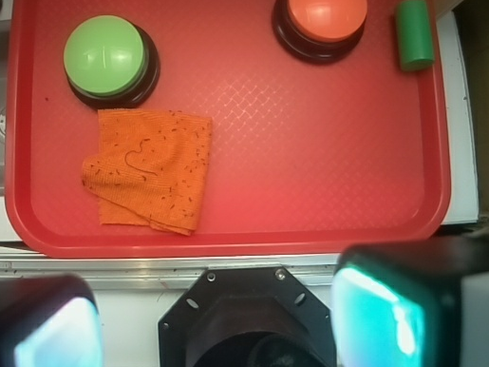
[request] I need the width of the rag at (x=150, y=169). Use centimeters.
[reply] Best guess: 10.0 centimeters.
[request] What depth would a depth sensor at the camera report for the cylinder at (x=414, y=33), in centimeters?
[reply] Roughly 27.5 centimeters from the viewpoint.
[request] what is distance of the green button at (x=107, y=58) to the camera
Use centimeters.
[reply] I'd say 25.6 centimeters.
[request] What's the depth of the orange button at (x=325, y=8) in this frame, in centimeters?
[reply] I'd say 25.7 centimeters.
